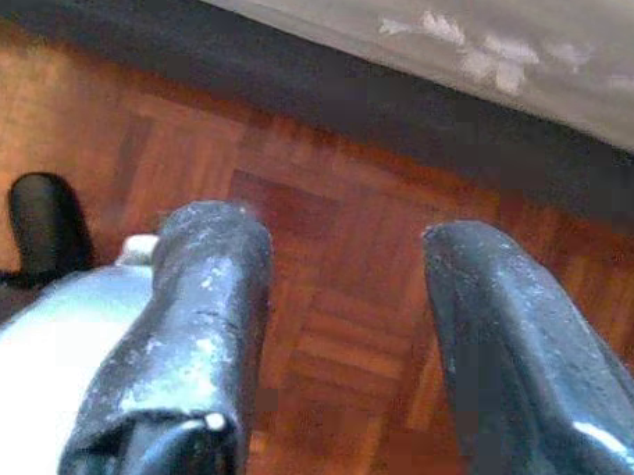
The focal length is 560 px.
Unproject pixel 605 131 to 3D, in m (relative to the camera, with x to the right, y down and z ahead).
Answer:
(0.178, -0.066, 0.338)

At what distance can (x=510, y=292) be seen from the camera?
6.9 centimetres

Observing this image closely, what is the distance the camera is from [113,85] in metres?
0.633

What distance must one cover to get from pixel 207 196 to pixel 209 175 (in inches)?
0.99

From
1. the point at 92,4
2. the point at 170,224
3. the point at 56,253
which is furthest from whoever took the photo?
the point at 56,253

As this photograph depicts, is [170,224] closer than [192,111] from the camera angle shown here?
Yes

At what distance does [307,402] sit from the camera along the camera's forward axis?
2.374 feet

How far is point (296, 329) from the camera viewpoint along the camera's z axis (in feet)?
2.320

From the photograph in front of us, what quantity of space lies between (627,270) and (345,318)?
1.240ft

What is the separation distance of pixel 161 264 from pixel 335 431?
0.703 metres

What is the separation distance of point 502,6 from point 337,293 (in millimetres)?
490

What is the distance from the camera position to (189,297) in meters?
0.065

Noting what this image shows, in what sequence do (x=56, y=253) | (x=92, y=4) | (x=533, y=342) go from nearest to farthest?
1. (x=533, y=342)
2. (x=92, y=4)
3. (x=56, y=253)

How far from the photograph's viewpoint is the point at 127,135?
0.644m

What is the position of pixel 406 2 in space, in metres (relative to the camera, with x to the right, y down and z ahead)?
(0.045, -0.119, 0.273)

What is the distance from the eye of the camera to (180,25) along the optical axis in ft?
1.232

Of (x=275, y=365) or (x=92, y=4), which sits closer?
(x=92, y=4)

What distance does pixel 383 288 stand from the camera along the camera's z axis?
2.323ft

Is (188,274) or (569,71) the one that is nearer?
(188,274)

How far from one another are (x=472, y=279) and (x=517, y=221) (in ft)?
2.201

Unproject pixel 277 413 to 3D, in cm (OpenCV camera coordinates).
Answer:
(-5.3, 22.4, 72.3)

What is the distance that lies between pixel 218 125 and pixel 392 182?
22.2 cm

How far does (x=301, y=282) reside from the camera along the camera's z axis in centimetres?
69.7
